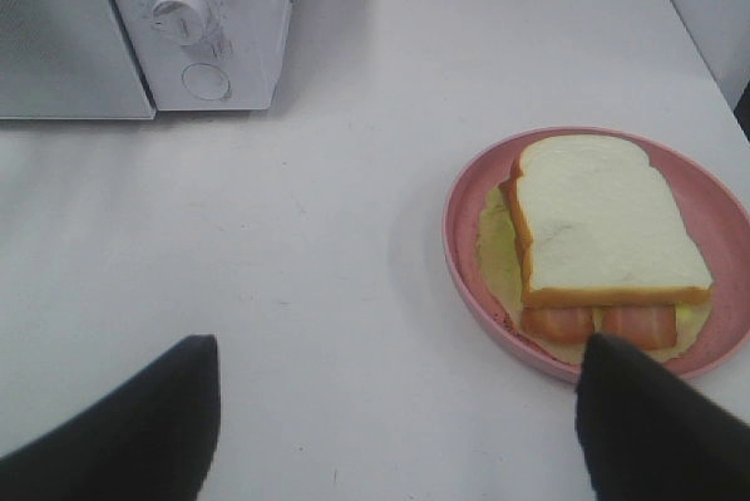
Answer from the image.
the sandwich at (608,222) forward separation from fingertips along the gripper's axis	263 millimetres.
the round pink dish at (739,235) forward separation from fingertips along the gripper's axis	284 millimetres.
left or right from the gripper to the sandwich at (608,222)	Right.
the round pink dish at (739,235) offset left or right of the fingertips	231 millimetres right.
